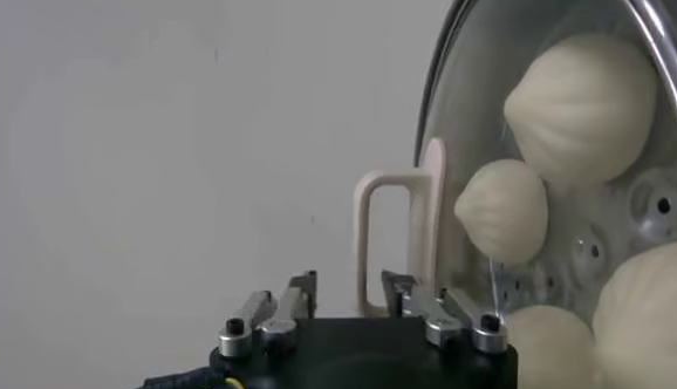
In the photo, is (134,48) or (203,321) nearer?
(134,48)

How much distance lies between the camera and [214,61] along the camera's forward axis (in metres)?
0.502

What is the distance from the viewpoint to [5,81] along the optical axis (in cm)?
48.8

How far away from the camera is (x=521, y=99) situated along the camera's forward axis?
0.208m

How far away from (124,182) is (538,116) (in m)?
0.518

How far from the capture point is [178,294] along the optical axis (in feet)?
1.857

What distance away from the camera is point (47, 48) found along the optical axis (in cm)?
48.4

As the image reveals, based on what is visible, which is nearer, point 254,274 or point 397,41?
point 397,41

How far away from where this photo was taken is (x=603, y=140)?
191mm

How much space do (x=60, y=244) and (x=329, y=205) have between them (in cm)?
39.0

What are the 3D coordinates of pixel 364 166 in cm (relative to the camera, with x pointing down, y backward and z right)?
(-3.8, -53.9, 3.6)

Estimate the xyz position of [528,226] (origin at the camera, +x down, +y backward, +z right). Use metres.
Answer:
(0.022, -0.264, 0.130)

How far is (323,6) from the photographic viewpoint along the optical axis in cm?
49.5

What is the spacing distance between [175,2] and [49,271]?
41.8cm

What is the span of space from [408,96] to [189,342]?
487 millimetres

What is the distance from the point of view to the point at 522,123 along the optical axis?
0.209 metres

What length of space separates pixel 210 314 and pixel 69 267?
0.213 metres

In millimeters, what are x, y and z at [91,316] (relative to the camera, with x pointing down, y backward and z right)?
(183, -566, -370)

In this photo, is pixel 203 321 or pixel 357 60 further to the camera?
pixel 203 321

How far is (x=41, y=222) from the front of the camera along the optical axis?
52.9cm

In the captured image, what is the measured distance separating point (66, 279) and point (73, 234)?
0.070 m
